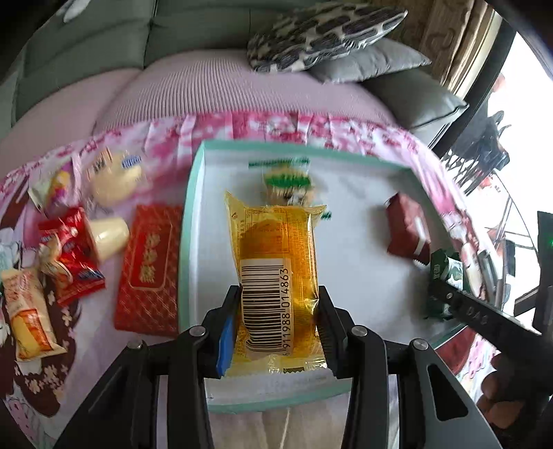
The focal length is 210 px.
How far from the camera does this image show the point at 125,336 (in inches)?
4.63

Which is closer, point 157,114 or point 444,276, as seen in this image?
point 444,276

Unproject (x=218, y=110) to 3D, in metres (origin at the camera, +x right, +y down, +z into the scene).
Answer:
(-0.091, -0.206, 0.289)

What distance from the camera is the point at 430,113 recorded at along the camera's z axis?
394 millimetres

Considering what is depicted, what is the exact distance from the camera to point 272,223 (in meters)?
0.110

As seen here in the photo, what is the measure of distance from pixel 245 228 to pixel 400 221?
172mm

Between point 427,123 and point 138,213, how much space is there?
2.193ft

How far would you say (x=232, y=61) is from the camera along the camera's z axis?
0.382 meters

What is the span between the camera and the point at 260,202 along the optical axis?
0.198 meters

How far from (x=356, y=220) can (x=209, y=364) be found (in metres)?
0.196

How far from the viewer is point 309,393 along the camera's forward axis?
114mm

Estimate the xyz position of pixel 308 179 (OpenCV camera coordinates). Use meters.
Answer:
(0.032, -0.056, 0.197)

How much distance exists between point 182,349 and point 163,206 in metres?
0.152

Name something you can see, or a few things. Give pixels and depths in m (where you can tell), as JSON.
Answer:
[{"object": "patterned cloth", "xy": [86, 363]}, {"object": "red wrapper", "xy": [71, 256]}, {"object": "red envelope-like pack", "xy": [150, 269], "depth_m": 0.139}, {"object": "tray", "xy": [194, 193], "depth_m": 0.162}]

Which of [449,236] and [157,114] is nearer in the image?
[449,236]

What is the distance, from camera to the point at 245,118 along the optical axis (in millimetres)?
275

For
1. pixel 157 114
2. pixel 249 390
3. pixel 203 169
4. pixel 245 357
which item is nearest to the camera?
pixel 245 357

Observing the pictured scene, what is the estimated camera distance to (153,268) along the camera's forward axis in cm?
14.0
